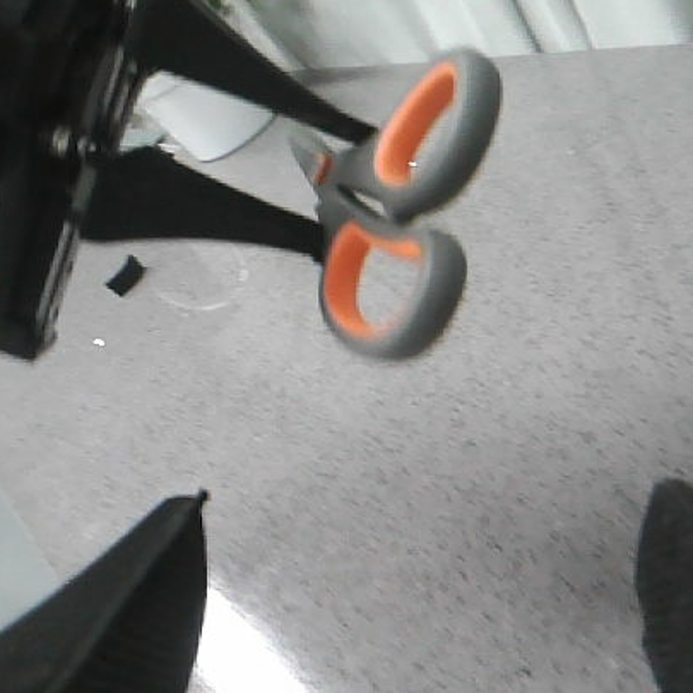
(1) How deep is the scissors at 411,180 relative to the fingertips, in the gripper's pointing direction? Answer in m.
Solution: 0.10
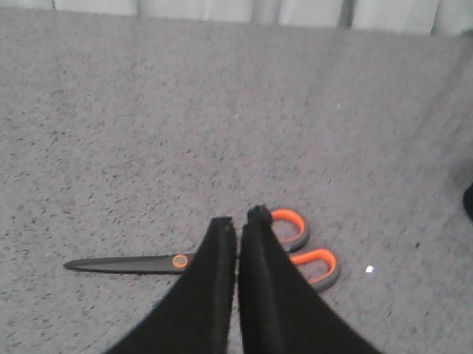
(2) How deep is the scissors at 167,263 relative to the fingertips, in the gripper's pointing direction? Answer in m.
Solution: 0.19
